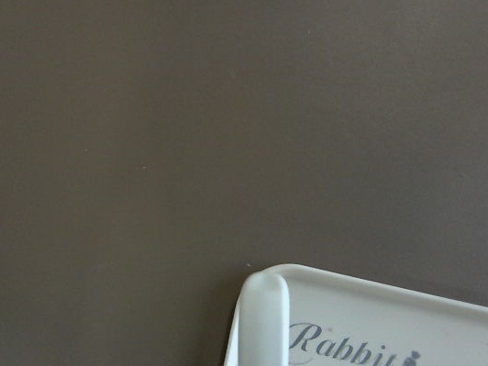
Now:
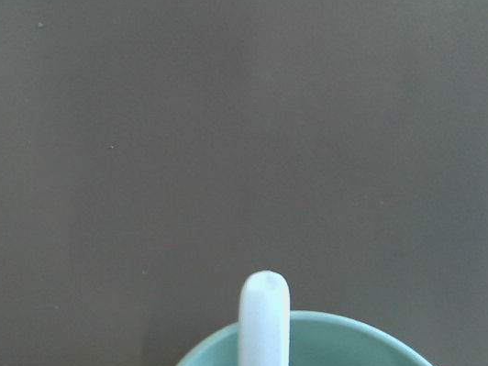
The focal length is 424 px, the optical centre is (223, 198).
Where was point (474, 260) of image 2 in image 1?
[37, 314]
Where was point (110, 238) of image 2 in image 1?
out of view
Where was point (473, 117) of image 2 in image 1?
[62, 215]
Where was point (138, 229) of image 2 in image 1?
out of view
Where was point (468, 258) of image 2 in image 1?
[34, 311]
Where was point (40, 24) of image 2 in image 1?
out of view
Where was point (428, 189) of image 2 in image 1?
[22, 258]
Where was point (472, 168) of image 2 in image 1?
[52, 250]
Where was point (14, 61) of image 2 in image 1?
out of view
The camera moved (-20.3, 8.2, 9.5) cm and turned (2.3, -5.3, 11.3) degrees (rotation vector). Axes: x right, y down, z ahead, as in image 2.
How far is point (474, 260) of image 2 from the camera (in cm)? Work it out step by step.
Match in image 1: (37, 314)
Lens distortion: small
With the camera's turn undone = (37, 314) rotated by (-2.3, 5.3, -11.3) degrees = (107, 358)
Shift in x = 107 - 474 = -367 px
Pixels from centre = 107 - 223 = -116 px
Depth = (focal length · move right - pixels from centre · move ahead) / shift = (424 · (-20.3) - (-116) · 9.5) / (-367) = (-8607.2 - (-1102)) / (-367) = -7505.2 / (-367) = 20.5 cm
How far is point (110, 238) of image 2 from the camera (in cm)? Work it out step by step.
Match in image 1: out of view, so can't triangulate
Depth by eye ≈ 24.6 cm
